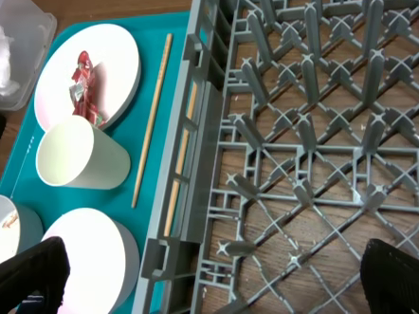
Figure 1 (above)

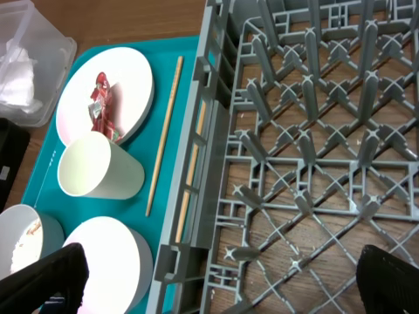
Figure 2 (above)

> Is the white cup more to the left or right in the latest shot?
left
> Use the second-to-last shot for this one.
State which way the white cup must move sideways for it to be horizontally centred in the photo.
right
